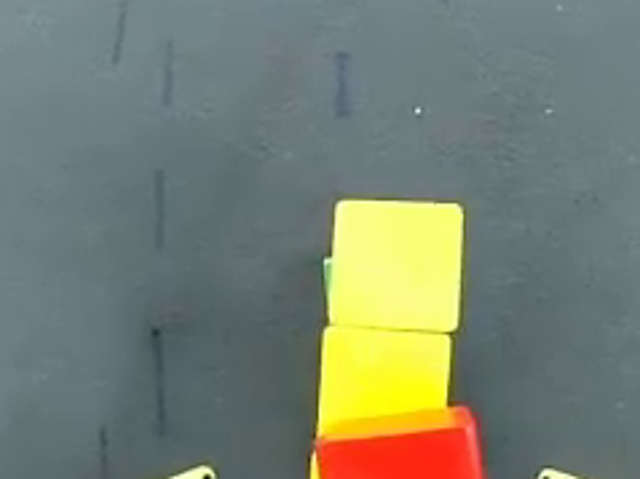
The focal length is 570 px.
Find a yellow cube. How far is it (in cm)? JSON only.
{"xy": [392, 250], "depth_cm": 13.3}
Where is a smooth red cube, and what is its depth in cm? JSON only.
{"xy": [397, 477], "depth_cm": 10.8}
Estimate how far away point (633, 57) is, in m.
0.218
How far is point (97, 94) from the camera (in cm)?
24.9
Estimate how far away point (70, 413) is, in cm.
23.1
